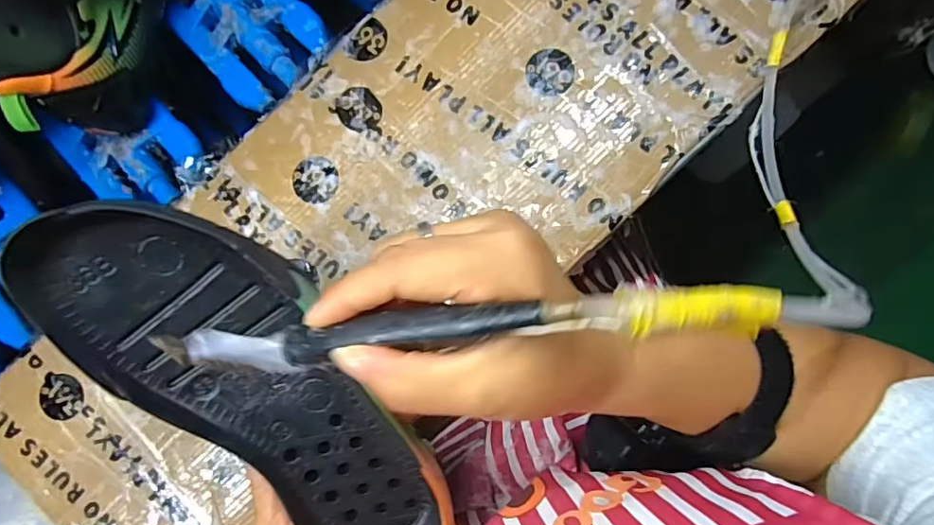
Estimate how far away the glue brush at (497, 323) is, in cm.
18.0
